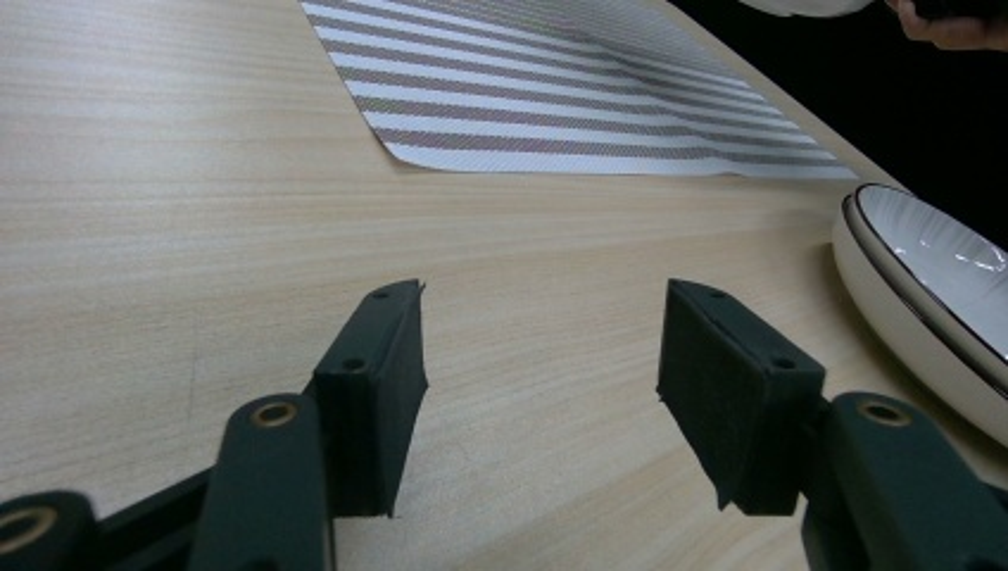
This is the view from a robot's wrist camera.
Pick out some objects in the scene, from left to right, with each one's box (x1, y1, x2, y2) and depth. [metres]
1. striped placemat: [302, 0, 853, 178], 0.313 m
2. white bowl: [832, 186, 1008, 447], 0.300 m

